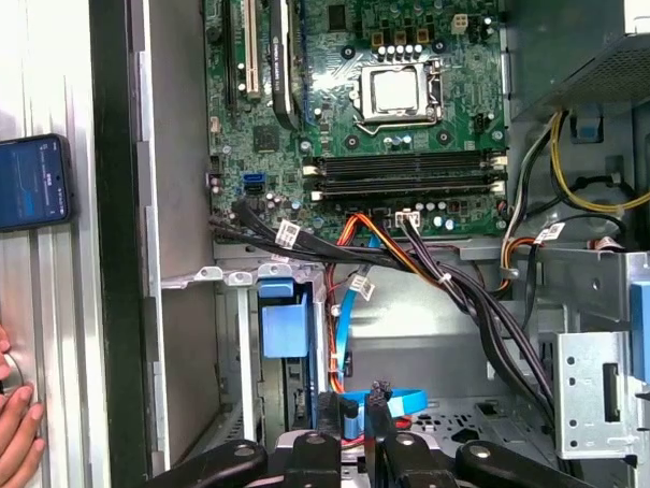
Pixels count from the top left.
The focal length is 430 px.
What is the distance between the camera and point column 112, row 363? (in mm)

203 millimetres

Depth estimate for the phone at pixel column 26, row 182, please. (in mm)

372 millimetres

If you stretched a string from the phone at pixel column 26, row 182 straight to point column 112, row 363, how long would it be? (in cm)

26 centimetres

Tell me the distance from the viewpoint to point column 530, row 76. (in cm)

31 centimetres

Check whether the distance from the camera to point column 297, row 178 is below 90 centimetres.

yes

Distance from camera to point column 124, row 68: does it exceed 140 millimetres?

yes

